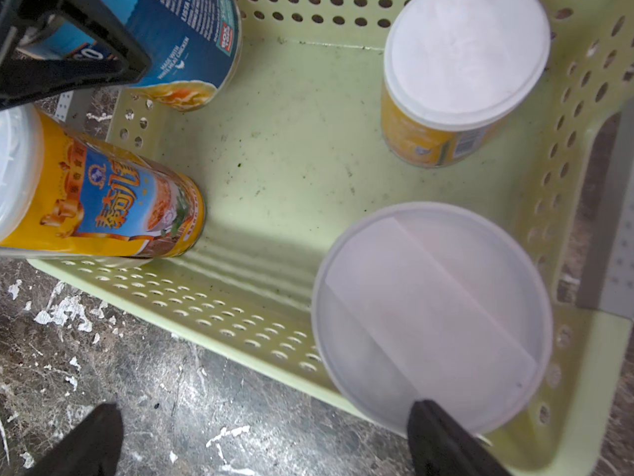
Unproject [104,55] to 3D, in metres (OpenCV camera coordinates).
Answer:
(-0.098, -0.079, 0.139)

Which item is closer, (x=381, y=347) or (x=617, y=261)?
(x=381, y=347)

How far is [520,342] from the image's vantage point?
4.09 inches

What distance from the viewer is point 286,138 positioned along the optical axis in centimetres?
24.9

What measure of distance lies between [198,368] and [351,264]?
18.7 centimetres

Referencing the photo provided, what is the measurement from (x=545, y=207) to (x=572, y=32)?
8.7 cm

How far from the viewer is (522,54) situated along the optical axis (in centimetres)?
15.7

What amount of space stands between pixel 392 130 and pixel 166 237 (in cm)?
15.6

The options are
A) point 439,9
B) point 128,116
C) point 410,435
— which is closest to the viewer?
point 410,435

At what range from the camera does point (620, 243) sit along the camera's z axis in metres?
0.138

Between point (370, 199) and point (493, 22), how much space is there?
10.7 cm

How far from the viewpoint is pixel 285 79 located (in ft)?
0.832

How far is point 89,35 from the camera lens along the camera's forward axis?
4.85 inches

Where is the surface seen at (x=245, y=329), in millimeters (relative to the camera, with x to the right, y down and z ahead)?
(-42, 49, 188)

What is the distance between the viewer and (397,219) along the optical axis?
0.365 feet

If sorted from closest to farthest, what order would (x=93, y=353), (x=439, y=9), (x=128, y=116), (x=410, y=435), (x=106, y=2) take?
1. (x=410, y=435)
2. (x=106, y=2)
3. (x=439, y=9)
4. (x=128, y=116)
5. (x=93, y=353)

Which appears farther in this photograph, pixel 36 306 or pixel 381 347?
pixel 36 306

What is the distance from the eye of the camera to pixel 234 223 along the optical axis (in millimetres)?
249

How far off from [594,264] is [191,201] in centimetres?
21.1

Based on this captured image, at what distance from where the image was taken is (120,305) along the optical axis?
0.551 feet

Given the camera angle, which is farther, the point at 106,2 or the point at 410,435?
the point at 106,2

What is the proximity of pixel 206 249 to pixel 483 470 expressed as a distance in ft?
0.706

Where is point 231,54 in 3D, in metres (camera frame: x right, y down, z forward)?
(-0.057, -0.114, 0.214)
